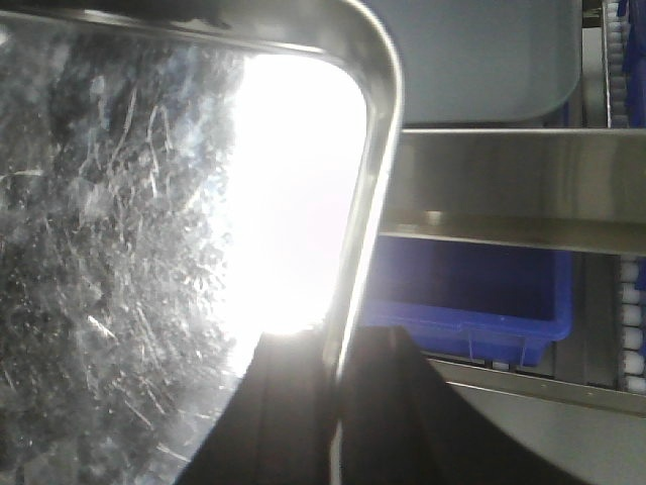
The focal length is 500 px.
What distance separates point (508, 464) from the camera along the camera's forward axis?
63 millimetres

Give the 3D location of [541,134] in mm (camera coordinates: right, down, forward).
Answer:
(101, -43, 231)

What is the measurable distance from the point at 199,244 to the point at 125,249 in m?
0.025

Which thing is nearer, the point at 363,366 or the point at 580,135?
the point at 363,366

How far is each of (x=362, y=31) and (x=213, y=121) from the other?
0.054 m

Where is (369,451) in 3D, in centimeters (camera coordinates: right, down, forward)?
(0.7, 3.3, 7.5)

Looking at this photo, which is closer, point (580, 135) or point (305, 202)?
point (305, 202)

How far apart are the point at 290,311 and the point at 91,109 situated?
3.87 inches

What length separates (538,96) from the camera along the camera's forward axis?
28.7cm

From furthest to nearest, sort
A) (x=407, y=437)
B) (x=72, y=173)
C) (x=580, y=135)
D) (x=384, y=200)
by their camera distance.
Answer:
(x=580, y=135), (x=72, y=173), (x=384, y=200), (x=407, y=437)

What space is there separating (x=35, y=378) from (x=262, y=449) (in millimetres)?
120

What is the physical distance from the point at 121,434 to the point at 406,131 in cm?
17.1

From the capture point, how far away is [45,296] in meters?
0.163

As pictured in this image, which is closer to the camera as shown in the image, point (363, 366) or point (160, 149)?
point (363, 366)

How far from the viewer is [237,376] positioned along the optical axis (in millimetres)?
145

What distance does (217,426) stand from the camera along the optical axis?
78mm

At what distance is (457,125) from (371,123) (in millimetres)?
161

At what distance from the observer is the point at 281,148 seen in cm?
15.4

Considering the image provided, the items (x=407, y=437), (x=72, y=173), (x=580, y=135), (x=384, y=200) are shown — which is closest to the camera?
(x=407, y=437)

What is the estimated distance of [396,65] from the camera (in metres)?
0.142

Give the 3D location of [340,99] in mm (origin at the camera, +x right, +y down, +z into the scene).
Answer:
(6, -39, 153)

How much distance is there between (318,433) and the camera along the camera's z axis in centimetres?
8.0

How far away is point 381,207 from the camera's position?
0.138 meters
